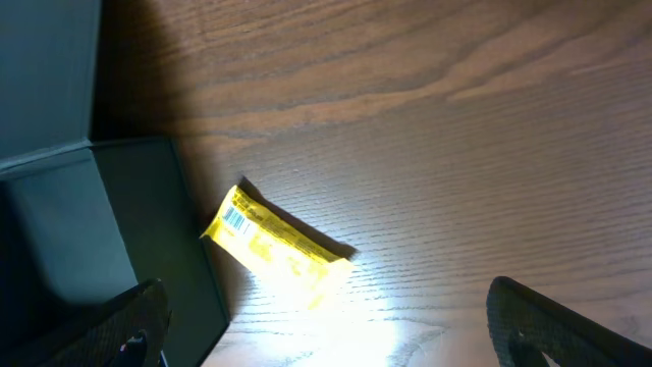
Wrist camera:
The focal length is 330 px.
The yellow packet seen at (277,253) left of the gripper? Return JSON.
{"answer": true}

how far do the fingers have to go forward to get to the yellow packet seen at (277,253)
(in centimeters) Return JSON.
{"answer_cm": 14.3}

